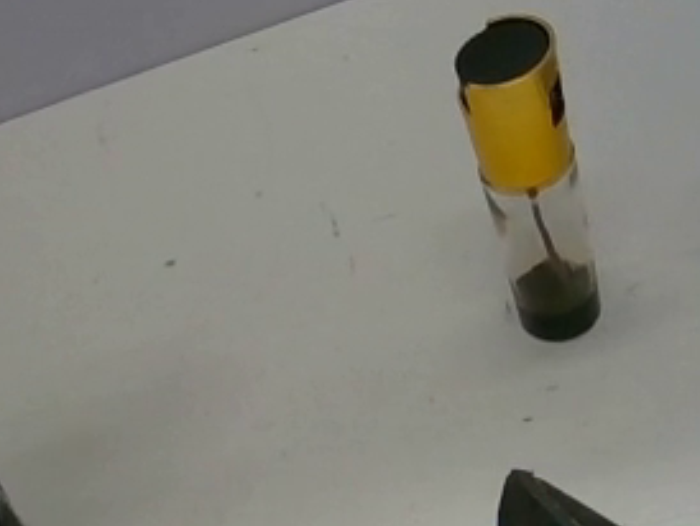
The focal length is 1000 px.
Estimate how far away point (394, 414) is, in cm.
52.6
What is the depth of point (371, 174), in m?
0.635
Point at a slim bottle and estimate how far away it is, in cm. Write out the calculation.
Location: (512, 100)
Edge pixels: (482, 187), (576, 171)
Apparent span = sqrt((576 - 482)^2 + (187 - 171)^2) = 95 px
Physical span ≈ 4.0 cm
Distance from the camera = focal length * physical span / apparent span = 1000 * 4.0 / 95 = 42.1 cm
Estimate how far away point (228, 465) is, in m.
0.547
